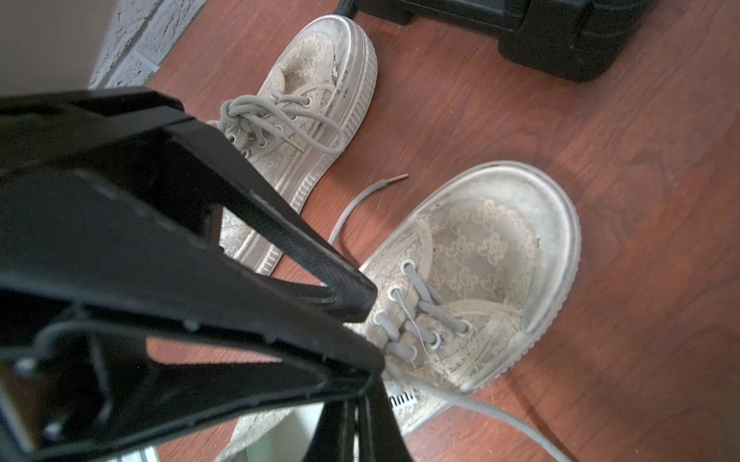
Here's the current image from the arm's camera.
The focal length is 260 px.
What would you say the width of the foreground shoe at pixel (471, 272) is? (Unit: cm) 11.8 centimetres
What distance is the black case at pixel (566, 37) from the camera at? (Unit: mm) 153 millimetres
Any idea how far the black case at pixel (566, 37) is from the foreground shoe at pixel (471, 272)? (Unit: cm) 14.2 centimetres
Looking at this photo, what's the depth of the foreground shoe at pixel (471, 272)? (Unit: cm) 13.9 centimetres
